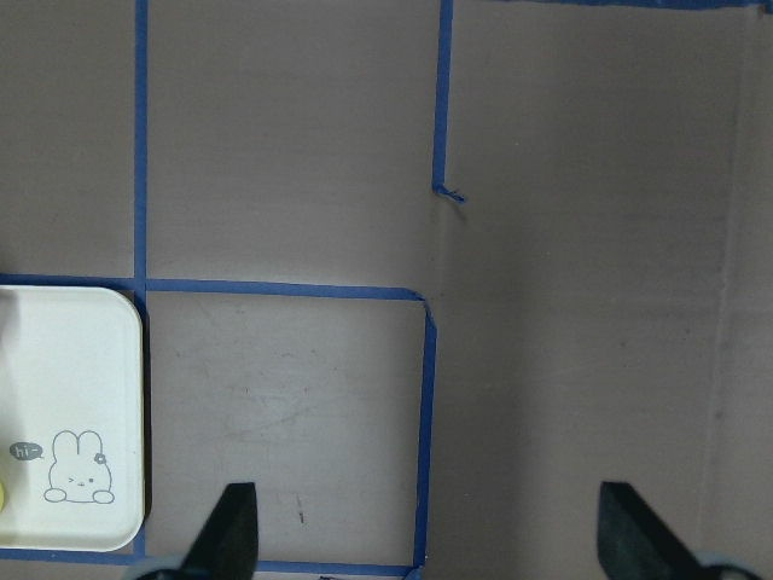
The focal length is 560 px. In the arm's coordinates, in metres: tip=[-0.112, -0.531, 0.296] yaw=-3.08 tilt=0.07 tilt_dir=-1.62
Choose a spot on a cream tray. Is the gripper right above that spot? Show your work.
Cream tray: pixel (74, 400)
Where the gripper would land: (404, 347)
Error right in the image ~ -0.277 m
Error up in the image ~ -0.039 m
Image right, in the arm's axes = (cos(yaw), sin(yaw)) = (cos(-3.08), sin(-3.08)) = (-0.998, -0.062)
Image up, in the arm's axes = (-sin(yaw), cos(yaw)) = (0.062, -0.998)
Move = error right * image right + error up * image up = -0.277 * (-0.998, -0.062) + (-0.039) * (0.062, -0.998) = (0.274, 0.056) m
New position = tip + move = (-0.112, -0.531) + (0.274, 0.056) = (0.162, -0.475) m
Length of the move = sqrt(0.274**2 + 0.056**2) = 0.280 m
Lined up (within 0.02 m)? 0.280 >= 0.02, so no
